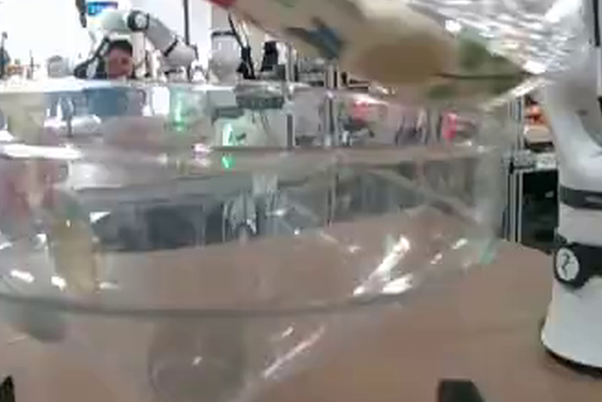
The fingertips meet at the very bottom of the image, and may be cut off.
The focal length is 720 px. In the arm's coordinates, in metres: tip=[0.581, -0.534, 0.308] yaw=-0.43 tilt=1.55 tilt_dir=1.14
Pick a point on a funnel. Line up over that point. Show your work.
Funnel: at (194, 233)
Where the gripper would land: below the picture
Error right in the picture ~ 0.002 m
Error up in the picture ~ -0.052 m (measured parallel to the ground, though from here the point appears above the landing spot)
Picture right, in the arm's axes = (cos(yaw), sin(yaw)) = (cos(-0.43), sin(-0.43)) = (0.909, -0.417)
Picture up, in the arm's axes = (-sin(yaw), cos(yaw)) = (0.417, 0.909)
Move = error right * picture right + error up * picture up = 0.002 * (0.909, -0.417) + (-0.052) * (0.417, 0.909) = (-0.020, -0.048) m
Target = tip + move = (0.581, -0.534) + (-0.020, -0.048) = (0.561, -0.582) m
Distance to move = sqrt((-0.020)**2 + (-0.048)**2) = 0.052 m
Already lined up (within 0.02 m)? 0.052 >= 0.02, so no
